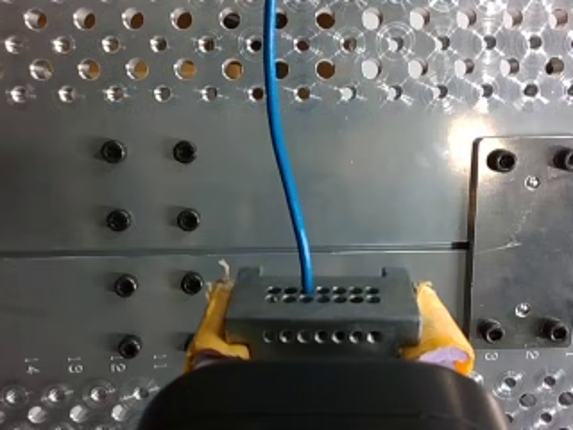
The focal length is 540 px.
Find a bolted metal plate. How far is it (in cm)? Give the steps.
Location: (527, 240)
Edge pixels: (519, 348), (531, 137)
Span in pixels = sqrt((531 - 519)**2 + (348 - 137)**2) = 211 px
Physical span ~ 10.0 cm
Distance = focal length * physical span / span in pixels = 540 * 10.0 / 211 = 25.6 cm
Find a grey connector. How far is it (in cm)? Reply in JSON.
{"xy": [353, 305], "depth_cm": 11.5}
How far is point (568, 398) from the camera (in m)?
0.272
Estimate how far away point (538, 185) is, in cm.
24.4
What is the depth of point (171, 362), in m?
0.259
